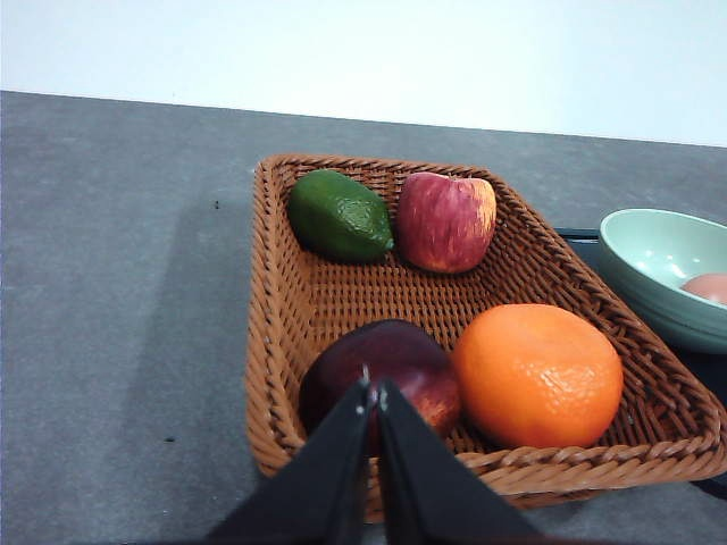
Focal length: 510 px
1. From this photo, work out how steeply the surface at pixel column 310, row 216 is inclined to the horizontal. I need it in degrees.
around 84 deg
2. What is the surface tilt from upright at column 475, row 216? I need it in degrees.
around 27 deg
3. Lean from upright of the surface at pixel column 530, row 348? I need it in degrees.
around 76 deg
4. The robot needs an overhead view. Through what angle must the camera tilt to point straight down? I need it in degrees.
around 57 deg
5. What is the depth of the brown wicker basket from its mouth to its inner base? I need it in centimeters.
around 5.6 centimeters
